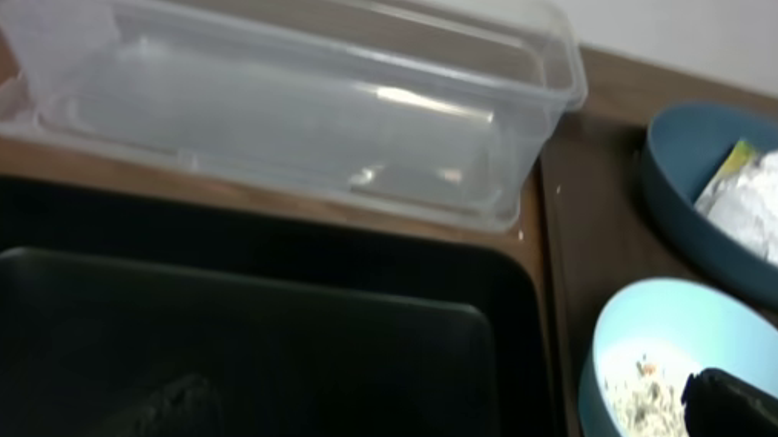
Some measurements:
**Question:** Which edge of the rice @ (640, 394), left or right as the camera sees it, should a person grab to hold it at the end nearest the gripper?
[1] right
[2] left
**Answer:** [2]

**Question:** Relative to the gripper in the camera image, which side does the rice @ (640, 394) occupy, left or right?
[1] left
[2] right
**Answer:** [2]

